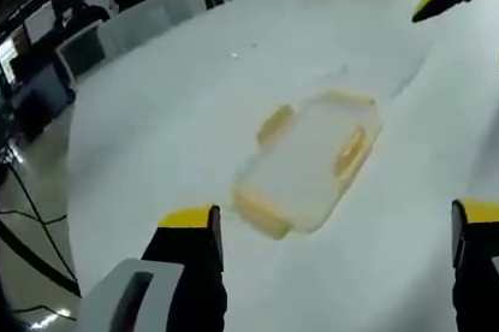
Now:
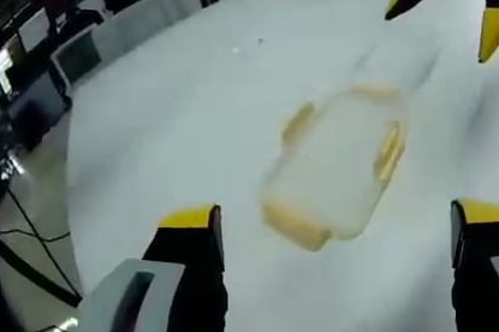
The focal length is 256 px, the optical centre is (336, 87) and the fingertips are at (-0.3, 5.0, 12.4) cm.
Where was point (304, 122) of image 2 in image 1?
[282, 124]
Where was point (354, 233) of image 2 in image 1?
[314, 227]
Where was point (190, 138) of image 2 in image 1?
[182, 136]
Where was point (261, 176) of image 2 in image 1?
[235, 172]
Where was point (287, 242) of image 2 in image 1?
[255, 232]
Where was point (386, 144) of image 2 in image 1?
[348, 148]
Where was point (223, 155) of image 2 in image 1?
[208, 152]
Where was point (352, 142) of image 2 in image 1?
[322, 144]
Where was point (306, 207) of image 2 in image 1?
[274, 201]
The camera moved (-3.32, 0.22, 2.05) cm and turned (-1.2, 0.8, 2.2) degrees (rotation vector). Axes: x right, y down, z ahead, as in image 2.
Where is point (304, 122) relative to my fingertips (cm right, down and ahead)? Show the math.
Same point in image 1: (282, 124)
Lens distortion: too large to triangulate
Depth: about 26.9 cm
Right of the camera = (x - centre x) * depth / focal length = (304 - 336) * 26.9 / 256 = -3.4 cm
Down from the camera = (y - centre y) * depth / focal length = (122 - 87) * 26.9 / 256 = 3.7 cm
From the fingertips = (right, down, depth) - fingertips = (-3.4, 3.7, 26.9) - (-0.3, 5.0, 12.4) = (-3.1, -1.3, 14.5) cm
Between the fingers? no
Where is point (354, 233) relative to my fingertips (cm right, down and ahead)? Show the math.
Same point in image 1: (314, 227)
Lens distortion: too large to triangulate
Depth: about 18.1 cm
Right of the camera: about 1.4 cm
Down from the camera: about 11.7 cm
From the fingertips = (right, down, depth) - fingertips = (1.4, 11.7, 18.1) - (-0.3, 5.0, 12.4) = (1.7, 6.7, 5.7) cm
Between the fingers? no
